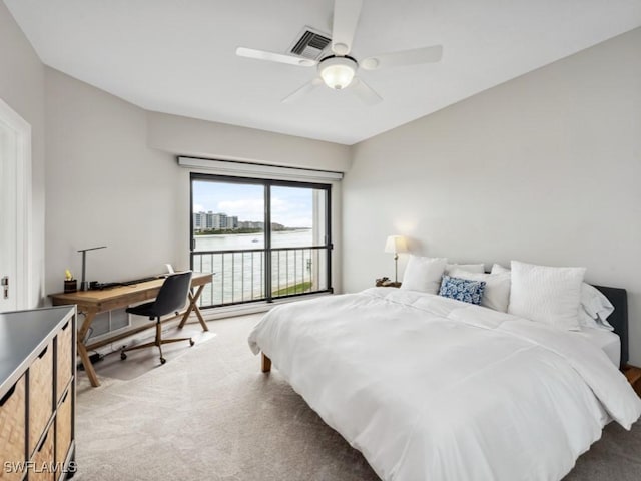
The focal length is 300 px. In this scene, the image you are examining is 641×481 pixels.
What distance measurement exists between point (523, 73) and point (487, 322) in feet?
7.53

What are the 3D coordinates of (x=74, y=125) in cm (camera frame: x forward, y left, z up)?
(278, 230, 107)

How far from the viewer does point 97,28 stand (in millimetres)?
2059

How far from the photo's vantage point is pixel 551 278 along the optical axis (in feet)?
7.33

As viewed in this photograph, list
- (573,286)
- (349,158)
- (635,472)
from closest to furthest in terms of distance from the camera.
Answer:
(635,472)
(573,286)
(349,158)

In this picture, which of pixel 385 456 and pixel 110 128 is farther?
pixel 110 128

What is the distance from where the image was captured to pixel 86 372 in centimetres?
251

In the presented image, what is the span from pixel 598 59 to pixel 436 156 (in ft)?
5.10

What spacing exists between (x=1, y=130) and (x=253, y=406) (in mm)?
2568

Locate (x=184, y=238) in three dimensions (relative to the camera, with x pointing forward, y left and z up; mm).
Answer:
(3930, 1799, 20)

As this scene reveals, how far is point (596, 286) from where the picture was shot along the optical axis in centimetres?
230

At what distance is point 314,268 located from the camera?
17.5 ft

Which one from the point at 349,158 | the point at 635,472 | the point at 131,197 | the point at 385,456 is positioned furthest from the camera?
the point at 349,158

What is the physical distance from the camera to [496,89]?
2.95 meters

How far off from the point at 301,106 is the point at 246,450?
3193mm

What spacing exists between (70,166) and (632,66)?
15.3ft

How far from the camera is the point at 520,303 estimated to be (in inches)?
91.4

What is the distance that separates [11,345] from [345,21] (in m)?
2.07

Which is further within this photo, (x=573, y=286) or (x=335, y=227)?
(x=335, y=227)

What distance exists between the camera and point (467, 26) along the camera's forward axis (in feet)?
6.68

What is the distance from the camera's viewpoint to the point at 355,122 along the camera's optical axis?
12.8 ft

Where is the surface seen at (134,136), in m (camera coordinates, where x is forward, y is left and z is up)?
(3.36, 2.10, 1.17)

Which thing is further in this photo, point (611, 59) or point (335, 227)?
point (335, 227)
